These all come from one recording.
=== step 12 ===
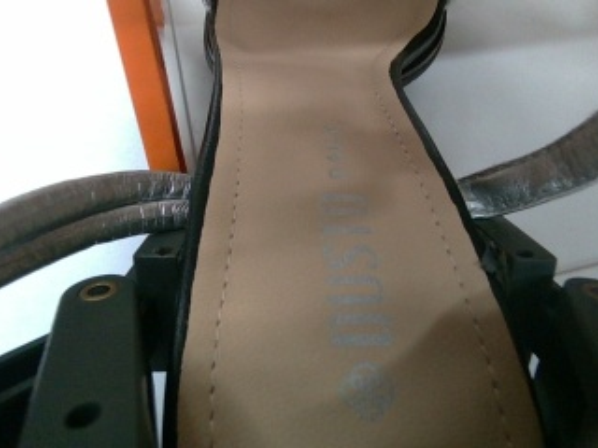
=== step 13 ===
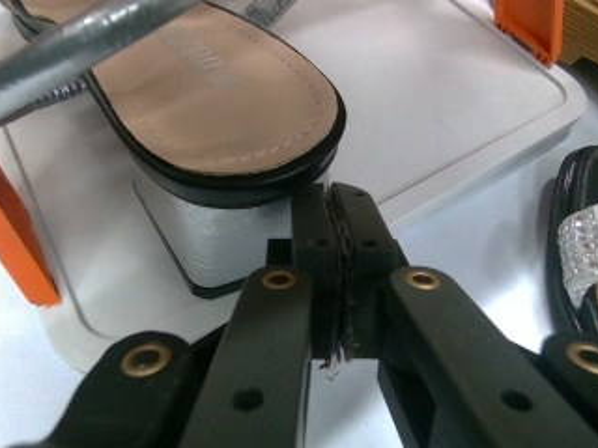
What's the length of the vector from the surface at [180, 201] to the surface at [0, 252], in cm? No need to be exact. About 6cm, straight-line.
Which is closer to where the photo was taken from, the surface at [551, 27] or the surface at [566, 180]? The surface at [566, 180].
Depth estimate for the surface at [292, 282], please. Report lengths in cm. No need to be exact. Depth: 7cm.
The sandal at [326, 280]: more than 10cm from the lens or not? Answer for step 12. no
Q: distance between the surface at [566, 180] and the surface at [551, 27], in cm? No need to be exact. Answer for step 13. Around 8cm, point to point.
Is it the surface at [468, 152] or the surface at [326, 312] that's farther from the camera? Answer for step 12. Farther: the surface at [468, 152]
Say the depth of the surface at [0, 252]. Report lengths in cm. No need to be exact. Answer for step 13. 10cm.
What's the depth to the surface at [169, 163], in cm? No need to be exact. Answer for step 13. About 9cm.
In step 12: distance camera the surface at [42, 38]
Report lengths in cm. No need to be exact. Looks like 16cm.
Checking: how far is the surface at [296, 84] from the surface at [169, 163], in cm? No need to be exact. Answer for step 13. Just about 4cm.
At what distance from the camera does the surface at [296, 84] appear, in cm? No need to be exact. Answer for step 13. Estimated at 10cm.
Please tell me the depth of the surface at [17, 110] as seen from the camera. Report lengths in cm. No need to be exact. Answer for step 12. Close to 15cm.
